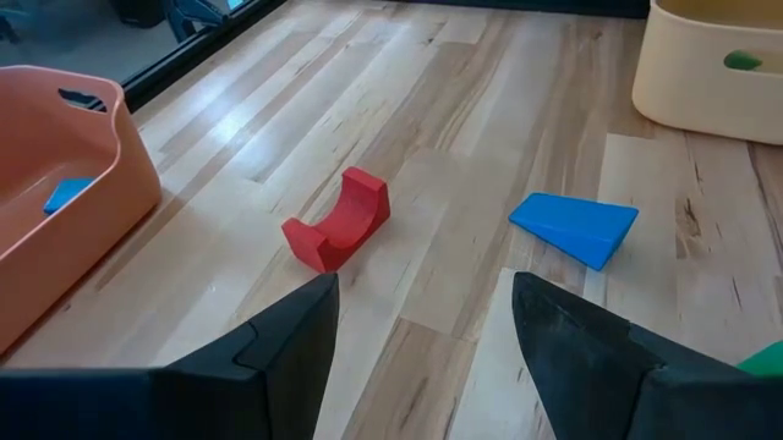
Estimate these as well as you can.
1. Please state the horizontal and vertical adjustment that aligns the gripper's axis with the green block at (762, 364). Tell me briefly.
Go 140 mm to the right and 53 mm down.
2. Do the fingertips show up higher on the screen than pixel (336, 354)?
Yes.
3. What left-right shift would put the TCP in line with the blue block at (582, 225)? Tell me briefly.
Should be 92 mm to the right.
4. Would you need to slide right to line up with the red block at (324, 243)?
No.
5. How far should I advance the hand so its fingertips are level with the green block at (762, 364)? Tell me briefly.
35 mm forward.
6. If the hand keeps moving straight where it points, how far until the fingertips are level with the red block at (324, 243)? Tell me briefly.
Roughly 101 mm ahead of the tips.
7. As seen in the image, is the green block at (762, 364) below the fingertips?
Yes.
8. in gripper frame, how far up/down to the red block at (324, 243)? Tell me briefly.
It's 28 mm down in the gripper's frame.
